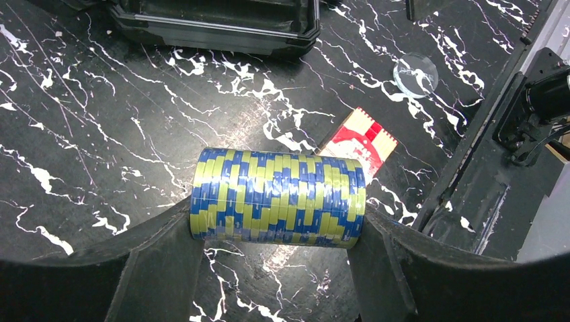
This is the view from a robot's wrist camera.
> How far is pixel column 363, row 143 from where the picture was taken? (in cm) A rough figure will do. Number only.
34
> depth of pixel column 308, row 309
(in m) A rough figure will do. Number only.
0.31
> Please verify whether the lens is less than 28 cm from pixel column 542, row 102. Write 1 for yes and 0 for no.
0
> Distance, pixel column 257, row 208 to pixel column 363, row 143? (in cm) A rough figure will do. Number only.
26
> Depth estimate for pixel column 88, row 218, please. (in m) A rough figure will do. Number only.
0.28
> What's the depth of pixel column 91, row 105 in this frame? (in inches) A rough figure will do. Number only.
12
